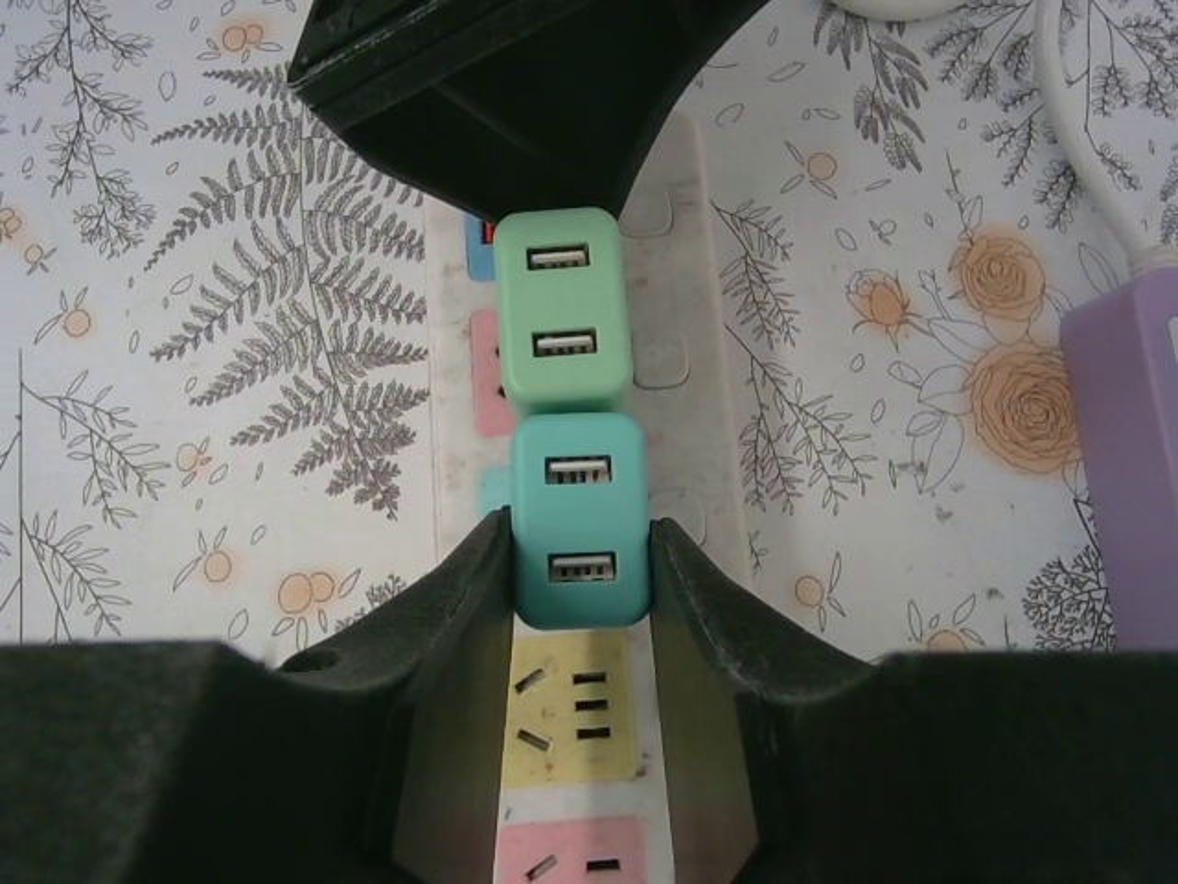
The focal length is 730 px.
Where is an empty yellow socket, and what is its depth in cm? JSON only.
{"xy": [575, 709], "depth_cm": 17.1}
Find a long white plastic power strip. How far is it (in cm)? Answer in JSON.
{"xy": [696, 442], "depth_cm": 18.3}
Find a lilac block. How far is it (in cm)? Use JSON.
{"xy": [1127, 461], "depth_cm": 19.7}
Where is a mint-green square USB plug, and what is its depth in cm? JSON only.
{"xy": [562, 304], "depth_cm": 14.0}
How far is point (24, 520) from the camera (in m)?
0.210
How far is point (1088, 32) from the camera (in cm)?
23.8
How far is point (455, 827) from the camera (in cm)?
7.3
